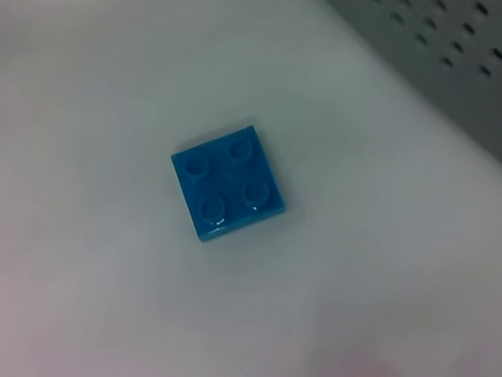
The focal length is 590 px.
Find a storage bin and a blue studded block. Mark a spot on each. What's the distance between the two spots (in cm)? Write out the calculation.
Storage bin: pixel (451, 25), depth ≈ 17.0 cm
Blue studded block: pixel (227, 187), depth ≈ 20.5 cm
Offset across the image ≈ 8.2 cm
Depth offset = 20.5 - 17.0 = 3.5 cm
Total distance = √(offset across the image² + depth offset²) = √(8.2² + 3.5²) = 8.9 cm
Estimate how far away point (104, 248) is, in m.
0.207
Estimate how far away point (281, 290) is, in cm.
20.1
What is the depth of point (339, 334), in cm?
19.6
